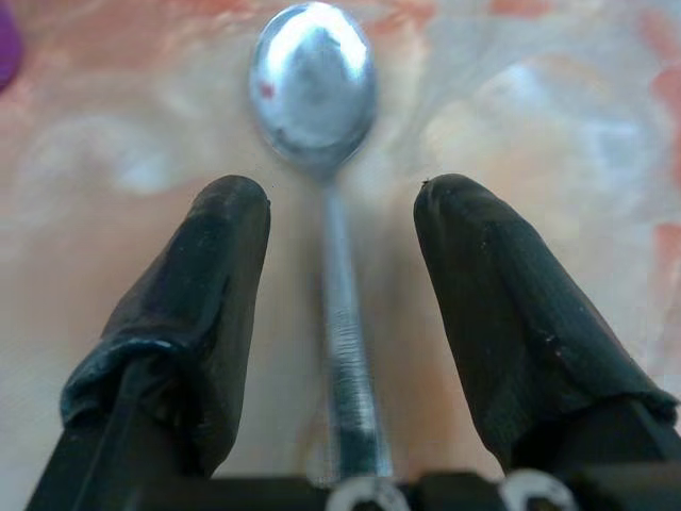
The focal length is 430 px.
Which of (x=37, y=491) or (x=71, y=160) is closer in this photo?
(x=37, y=491)

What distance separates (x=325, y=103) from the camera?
125 millimetres

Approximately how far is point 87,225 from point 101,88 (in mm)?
45

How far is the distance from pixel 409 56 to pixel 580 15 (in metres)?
0.072

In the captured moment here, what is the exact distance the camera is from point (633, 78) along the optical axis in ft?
0.495

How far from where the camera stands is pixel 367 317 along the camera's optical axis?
0.108 metres

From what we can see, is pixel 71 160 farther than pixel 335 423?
Yes

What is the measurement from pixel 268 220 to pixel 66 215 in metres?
0.067

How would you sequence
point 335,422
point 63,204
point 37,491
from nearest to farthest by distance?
1. point 37,491
2. point 335,422
3. point 63,204

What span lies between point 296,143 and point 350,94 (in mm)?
22

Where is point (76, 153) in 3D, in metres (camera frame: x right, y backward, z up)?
(-0.078, -0.125, 0.028)

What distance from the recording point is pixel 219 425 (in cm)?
6.2

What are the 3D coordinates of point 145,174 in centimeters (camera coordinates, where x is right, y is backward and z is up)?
(-5.7, -12.5, 2.2)

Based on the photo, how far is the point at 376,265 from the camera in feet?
0.381

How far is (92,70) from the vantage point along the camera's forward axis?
5.25 inches

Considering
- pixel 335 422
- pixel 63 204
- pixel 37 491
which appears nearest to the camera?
pixel 37 491

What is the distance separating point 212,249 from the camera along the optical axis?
64 millimetres

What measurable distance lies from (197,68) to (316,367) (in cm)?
10.2

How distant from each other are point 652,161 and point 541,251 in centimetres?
11.2

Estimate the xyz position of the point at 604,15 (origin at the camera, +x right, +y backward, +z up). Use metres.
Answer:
(0.102, -0.158, 0.088)

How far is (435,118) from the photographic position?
14.3 centimetres

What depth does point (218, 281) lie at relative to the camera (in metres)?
0.060

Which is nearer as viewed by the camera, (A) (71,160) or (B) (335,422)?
(B) (335,422)
